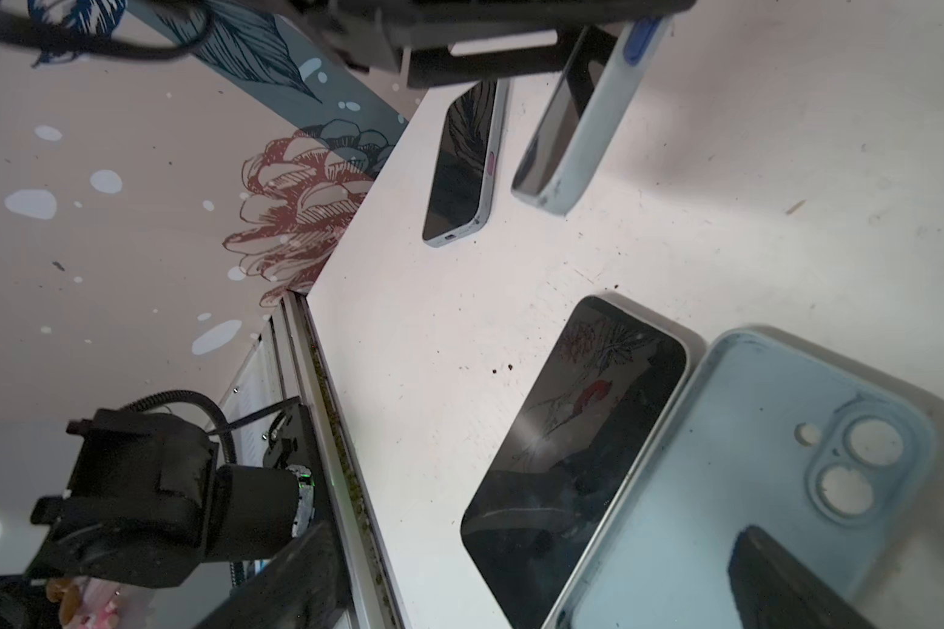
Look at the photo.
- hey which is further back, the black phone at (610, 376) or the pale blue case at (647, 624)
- the black phone
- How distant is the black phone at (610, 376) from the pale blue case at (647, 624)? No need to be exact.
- 94mm
